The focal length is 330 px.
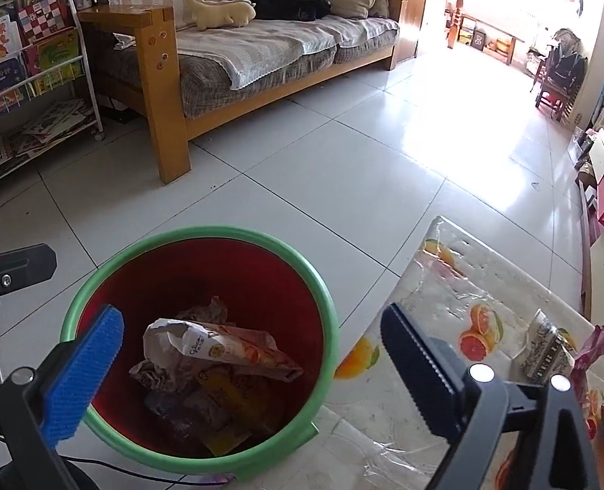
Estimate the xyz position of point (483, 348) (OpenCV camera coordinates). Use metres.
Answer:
(0.204, 0.117, 0.308)

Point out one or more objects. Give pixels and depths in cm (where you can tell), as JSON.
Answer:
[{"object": "pink wrapper", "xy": [592, 349]}, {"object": "table", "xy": [439, 280], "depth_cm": 36.0}, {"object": "silver packet", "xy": [545, 349]}, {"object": "pink snack carton", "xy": [223, 349], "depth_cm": 26.7}, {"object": "wooden sofa", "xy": [255, 43], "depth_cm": 99.6}]

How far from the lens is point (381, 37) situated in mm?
1615

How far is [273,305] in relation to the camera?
13.96 inches

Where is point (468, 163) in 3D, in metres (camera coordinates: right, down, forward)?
(0.811, -0.361, 1.374)

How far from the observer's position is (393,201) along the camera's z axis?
1.117m

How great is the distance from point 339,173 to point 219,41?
0.672 metres

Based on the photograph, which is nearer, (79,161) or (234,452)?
(234,452)

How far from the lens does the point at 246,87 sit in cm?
101.6

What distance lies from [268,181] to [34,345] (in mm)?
900

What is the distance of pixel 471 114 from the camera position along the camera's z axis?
179.1 centimetres

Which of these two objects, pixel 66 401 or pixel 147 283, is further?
pixel 147 283

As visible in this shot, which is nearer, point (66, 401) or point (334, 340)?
point (66, 401)

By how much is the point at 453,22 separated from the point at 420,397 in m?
4.221

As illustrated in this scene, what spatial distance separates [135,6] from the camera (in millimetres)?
689

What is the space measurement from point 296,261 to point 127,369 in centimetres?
24.7

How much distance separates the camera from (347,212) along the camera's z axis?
3.441ft

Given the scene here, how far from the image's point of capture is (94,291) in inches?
10.41
